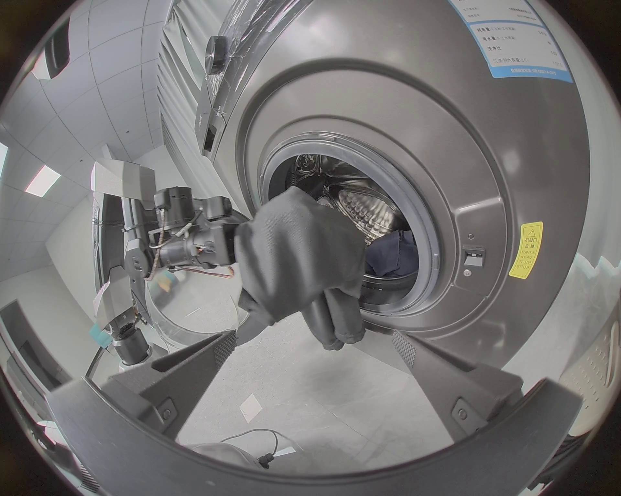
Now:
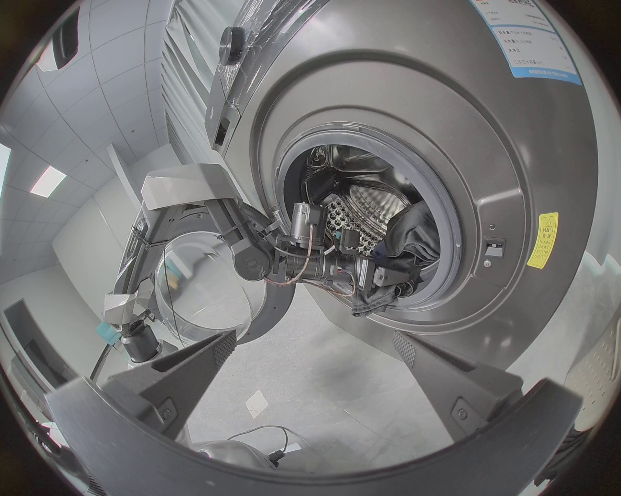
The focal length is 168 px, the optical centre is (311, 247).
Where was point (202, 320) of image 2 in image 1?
[192, 324]
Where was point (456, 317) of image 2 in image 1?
[439, 325]
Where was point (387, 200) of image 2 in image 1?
[377, 205]
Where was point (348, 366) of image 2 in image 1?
[337, 369]
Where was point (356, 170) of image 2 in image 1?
[345, 175]
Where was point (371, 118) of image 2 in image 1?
[347, 127]
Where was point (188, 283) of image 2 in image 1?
[181, 286]
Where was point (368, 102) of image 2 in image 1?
[343, 112]
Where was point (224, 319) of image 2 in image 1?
[216, 322]
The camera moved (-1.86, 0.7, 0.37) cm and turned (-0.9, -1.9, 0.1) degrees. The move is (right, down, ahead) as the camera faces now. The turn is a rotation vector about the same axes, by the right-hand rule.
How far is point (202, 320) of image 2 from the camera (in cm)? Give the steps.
Match in image 1: (192, 324)
Lens distortion: too large to triangulate
Estimated depth: about 41.6 cm
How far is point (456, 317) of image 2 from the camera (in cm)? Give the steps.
Match in image 1: (439, 325)
Lens distortion: too large to triangulate
Estimated depth: about 18.4 cm
